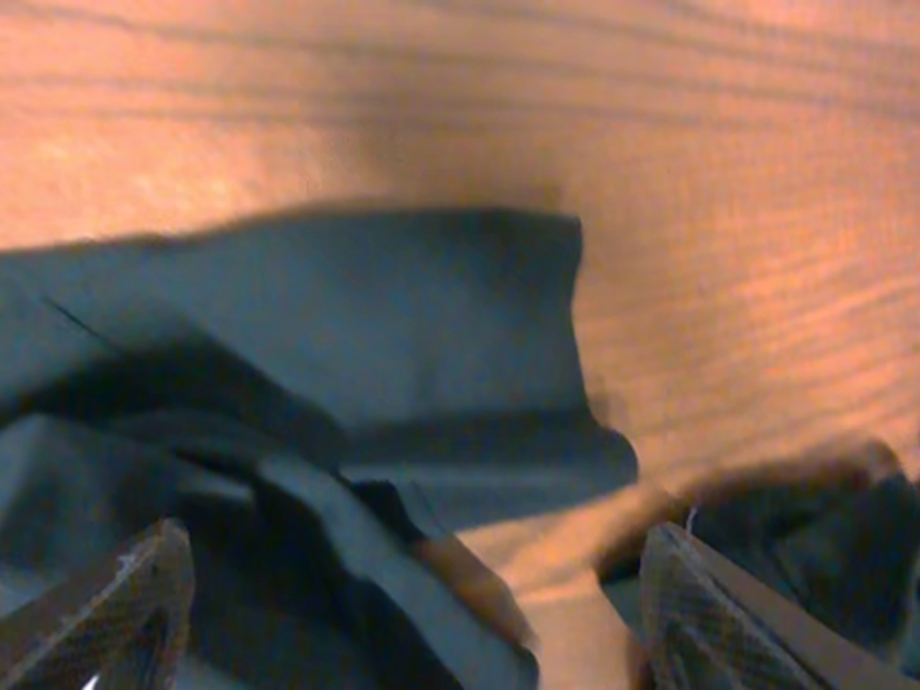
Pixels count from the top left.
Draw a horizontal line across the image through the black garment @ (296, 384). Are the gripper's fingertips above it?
No.
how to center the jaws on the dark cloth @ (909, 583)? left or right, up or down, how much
Just 7.5 inches right and 4.4 inches down.
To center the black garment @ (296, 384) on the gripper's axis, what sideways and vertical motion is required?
Move the gripper 1.8 inches left and 1.6 inches down.
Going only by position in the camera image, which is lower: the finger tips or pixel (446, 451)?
The finger tips are lower in the camera image.
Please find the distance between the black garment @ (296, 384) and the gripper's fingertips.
I'd put it at 5.9 inches.
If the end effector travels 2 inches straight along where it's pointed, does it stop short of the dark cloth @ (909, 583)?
Yes
